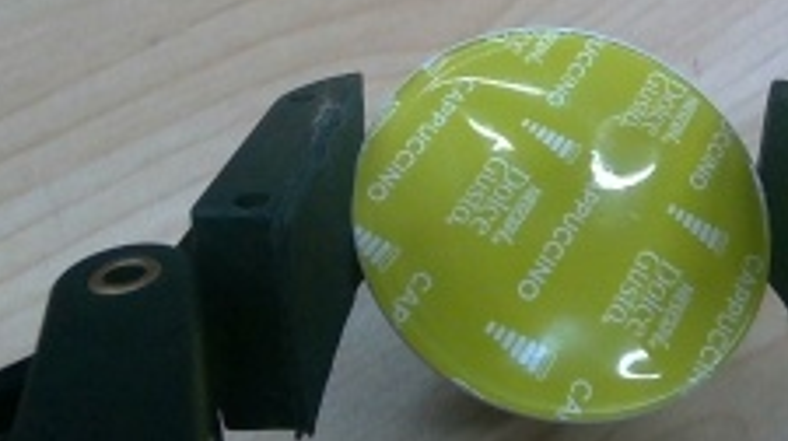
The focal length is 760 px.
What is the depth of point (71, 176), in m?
0.157
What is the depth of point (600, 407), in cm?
7.4
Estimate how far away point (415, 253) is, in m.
0.080
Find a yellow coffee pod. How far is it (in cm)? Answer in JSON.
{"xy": [562, 215], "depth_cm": 8.3}
